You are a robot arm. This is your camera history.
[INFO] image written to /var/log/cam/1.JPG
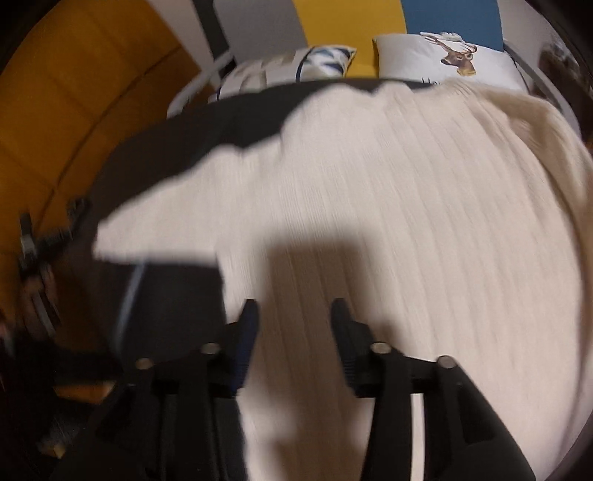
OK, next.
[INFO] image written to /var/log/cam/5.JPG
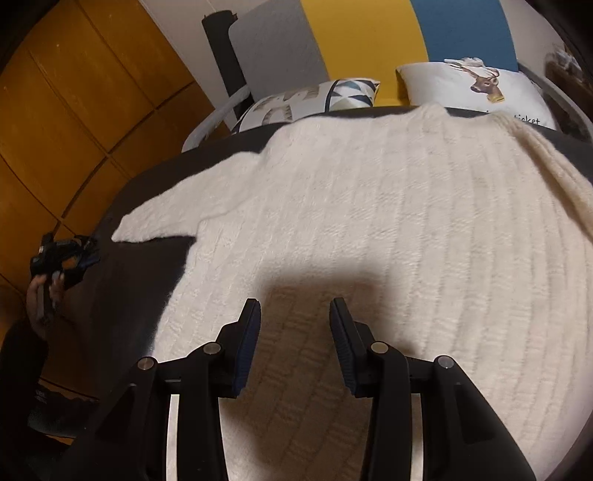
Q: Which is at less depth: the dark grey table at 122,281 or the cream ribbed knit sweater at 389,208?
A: The cream ribbed knit sweater
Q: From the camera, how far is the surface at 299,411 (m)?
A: 0.11 meters
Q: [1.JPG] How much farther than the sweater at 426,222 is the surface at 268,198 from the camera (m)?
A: 0.06 meters
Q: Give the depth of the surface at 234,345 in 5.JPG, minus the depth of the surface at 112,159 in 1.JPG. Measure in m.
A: -0.60 meters
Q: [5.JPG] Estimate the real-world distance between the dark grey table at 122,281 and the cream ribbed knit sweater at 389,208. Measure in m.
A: 0.42 meters
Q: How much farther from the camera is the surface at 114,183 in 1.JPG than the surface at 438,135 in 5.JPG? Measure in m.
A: 0.33 meters
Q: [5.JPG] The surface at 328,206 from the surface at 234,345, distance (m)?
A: 0.14 meters
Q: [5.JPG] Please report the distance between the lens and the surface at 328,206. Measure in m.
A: 0.19 meters
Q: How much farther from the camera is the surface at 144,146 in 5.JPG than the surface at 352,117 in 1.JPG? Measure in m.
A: 0.70 meters
